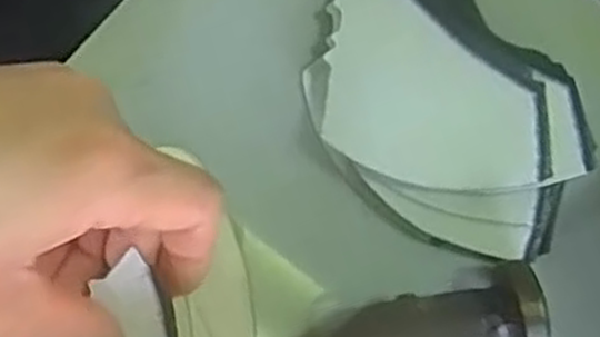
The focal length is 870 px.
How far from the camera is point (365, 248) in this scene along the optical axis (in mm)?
297

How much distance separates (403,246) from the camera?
11.63 inches

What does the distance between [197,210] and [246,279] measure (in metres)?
0.048

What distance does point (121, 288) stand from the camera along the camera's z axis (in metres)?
0.272

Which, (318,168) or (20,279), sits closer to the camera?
(20,279)

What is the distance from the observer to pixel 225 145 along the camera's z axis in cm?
30.3

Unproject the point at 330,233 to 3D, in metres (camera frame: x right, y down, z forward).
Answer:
(0.011, 0.022, 0.298)

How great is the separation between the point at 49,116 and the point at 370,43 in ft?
0.387

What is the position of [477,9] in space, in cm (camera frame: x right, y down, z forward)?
(6.2, -5.6, 30.5)

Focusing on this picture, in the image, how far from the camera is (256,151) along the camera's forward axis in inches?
11.91

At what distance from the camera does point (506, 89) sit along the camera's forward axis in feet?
0.947

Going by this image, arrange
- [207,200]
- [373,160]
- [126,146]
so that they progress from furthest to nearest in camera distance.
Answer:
[373,160], [207,200], [126,146]

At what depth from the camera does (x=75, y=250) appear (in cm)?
28.0

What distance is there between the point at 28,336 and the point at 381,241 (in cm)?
11.9

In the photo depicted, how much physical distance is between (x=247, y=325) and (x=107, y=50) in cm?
10.8

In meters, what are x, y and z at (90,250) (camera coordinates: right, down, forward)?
(-0.067, 0.026, 0.279)

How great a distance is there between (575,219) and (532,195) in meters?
0.021

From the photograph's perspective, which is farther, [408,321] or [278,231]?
[278,231]

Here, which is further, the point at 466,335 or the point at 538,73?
the point at 538,73

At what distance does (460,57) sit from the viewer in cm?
29.2

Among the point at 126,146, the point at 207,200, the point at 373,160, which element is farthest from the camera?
the point at 373,160

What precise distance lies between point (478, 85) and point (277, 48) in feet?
0.237

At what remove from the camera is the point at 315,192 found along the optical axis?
0.300m
